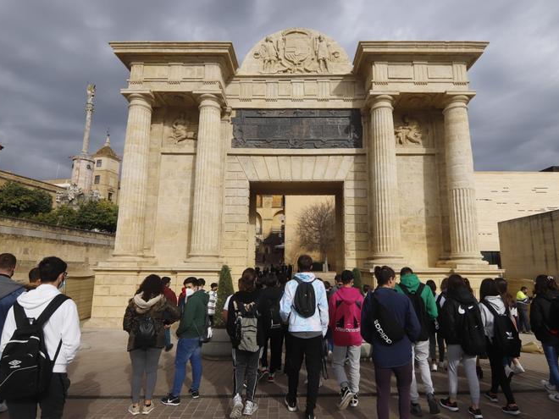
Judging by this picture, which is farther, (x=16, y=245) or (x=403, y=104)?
(x=16, y=245)

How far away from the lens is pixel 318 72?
1423 cm

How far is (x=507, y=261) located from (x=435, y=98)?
17589 millimetres

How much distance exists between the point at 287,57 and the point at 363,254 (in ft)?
30.8

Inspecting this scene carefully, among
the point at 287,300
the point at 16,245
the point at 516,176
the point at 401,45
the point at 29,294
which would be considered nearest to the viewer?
the point at 29,294

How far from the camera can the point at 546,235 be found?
63.8 ft

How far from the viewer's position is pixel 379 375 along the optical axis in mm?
3826

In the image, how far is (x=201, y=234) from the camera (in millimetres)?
12268

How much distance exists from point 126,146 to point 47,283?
1099cm

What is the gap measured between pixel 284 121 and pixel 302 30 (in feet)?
14.7

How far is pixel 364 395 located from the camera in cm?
515

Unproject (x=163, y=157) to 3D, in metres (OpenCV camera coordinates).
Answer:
(-5.03, -2.26, 14.11)

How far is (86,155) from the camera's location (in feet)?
203

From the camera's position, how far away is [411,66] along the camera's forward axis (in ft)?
42.6

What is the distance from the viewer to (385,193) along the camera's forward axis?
39.8 feet

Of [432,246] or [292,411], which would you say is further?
[432,246]

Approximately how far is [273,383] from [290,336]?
1.94 meters

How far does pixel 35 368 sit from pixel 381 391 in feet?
11.8

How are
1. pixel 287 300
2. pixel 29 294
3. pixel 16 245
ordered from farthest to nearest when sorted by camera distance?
pixel 16 245, pixel 287 300, pixel 29 294

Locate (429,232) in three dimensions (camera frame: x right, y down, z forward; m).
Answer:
(6.28, 0.95, 12.95)

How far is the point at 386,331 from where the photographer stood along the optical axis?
3.79 metres

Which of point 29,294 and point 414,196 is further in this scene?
point 414,196

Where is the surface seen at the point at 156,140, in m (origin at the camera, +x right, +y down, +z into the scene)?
(-5.38, -3.01, 14.17)
